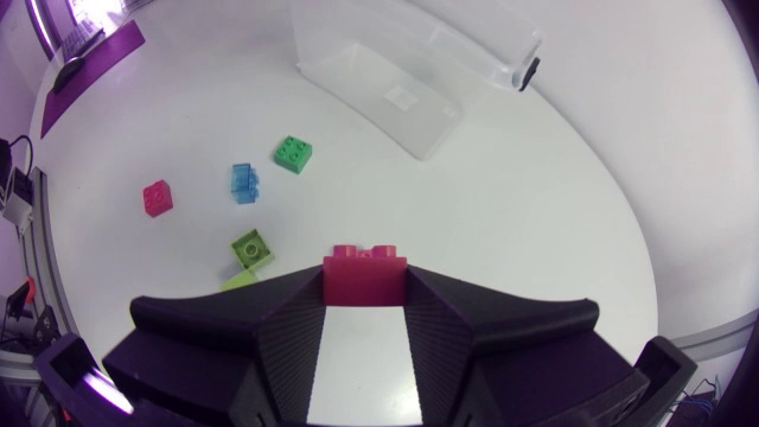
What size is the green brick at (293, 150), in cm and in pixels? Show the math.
Real span ≈ 3.4 cm
Opposite edges: (285, 168), (299, 140)
Span in pixels = √((299 - 285)² + (168 - 140)²) = 31 px
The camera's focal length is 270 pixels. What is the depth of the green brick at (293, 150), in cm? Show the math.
Distance from the camera = focal length × real span / span in pixels = 270 × 3.4 / 31 = 29.6 cm
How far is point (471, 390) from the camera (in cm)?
3.8
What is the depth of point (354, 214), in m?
0.285
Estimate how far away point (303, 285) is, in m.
0.073
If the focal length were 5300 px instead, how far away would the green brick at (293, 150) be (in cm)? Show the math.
Distance from the camera = focal length × real span / span in pixels = 5300 × 3.4 / 31 = 581.3 cm
